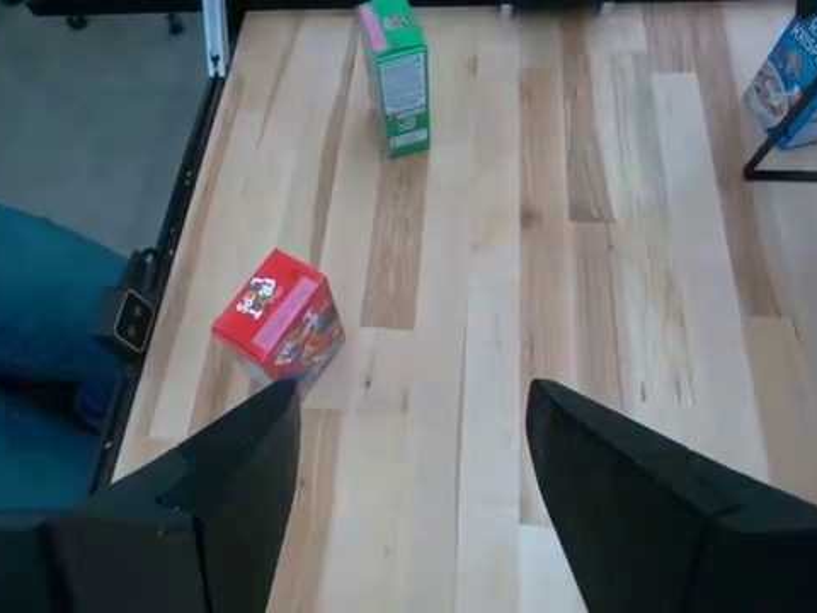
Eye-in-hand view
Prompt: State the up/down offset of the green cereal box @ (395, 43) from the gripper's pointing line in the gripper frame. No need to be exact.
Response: 10 cm up

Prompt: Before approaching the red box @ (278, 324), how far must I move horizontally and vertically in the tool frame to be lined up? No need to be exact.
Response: 7 cm left, 8 cm down

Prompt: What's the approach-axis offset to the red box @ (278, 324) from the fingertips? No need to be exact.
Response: 23 cm

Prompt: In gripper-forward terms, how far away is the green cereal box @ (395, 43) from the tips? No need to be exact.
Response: 40 cm

